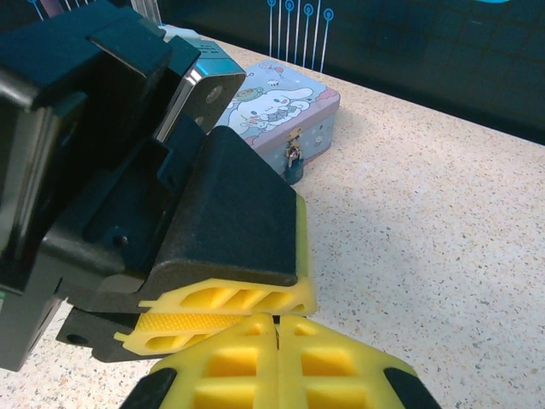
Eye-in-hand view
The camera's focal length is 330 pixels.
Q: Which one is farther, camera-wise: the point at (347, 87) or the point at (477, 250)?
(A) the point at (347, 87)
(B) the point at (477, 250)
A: (A)
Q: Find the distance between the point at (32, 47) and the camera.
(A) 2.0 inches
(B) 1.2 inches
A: (A)
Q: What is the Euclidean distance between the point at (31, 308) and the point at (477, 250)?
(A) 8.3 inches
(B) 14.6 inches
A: (B)
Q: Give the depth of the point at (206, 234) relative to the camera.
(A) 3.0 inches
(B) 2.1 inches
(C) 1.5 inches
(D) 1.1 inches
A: (A)
